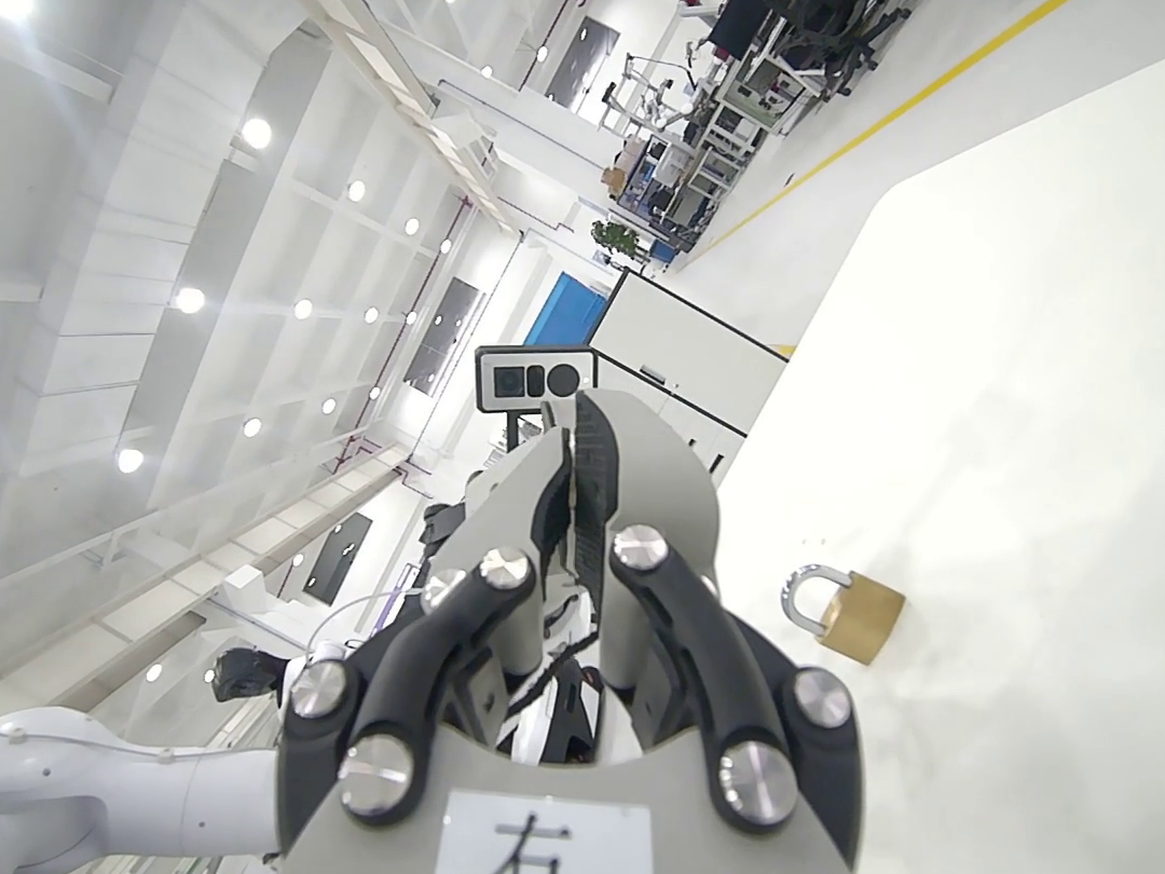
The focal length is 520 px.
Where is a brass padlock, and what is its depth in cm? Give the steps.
Position in the image: (862, 618)
Edge pixels: (820, 645), (854, 573)
Apparent span = sqrt((854 - 820)**2 + (645 - 573)**2) = 80 px
Real span ~ 4.4 cm
Distance from the camera = focal length * real span / apparent span = 520 * 4.4 / 80 = 28.6 cm
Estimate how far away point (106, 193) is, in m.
2.685
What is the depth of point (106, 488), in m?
3.609
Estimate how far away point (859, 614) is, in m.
0.273
